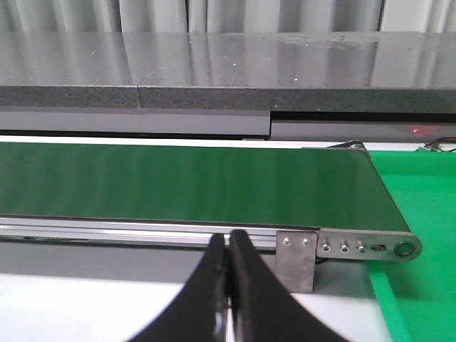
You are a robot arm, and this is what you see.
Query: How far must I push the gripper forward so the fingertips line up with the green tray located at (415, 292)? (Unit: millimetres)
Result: Around 157 mm.
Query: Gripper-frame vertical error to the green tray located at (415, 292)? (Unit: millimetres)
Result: 147 mm down.
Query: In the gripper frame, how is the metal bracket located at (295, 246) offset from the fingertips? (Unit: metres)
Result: 0.054 m to the right, 0.099 m down and 0.155 m forward.
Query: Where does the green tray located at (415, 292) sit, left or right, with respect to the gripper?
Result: Right.
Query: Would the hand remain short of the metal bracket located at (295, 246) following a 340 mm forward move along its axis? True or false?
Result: False.
